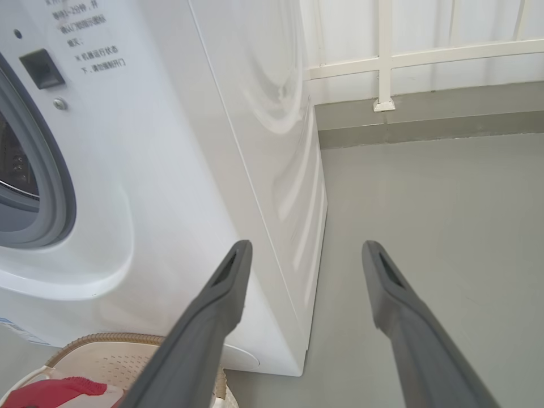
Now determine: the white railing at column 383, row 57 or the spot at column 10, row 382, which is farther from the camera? the white railing at column 383, row 57
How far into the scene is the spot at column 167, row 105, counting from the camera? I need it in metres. around 0.169 metres
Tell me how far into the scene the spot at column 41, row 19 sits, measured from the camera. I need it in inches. around 6.1 inches
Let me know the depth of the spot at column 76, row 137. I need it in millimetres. around 226 millimetres
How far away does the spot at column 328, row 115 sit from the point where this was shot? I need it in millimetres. around 1123 millimetres
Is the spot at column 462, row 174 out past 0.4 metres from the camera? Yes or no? yes
